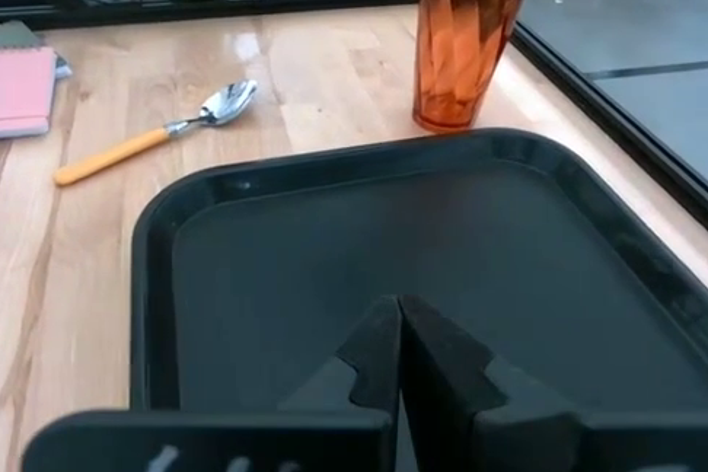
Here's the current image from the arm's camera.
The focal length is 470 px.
In a left-right mirrored copy of this photo, which side shows the yellow handle, right or left?
right
Seen from the wrist camera, if the arm fetches the yellow handle and brings it back to the gripper's starting point, is the trip out a move to the left?
yes
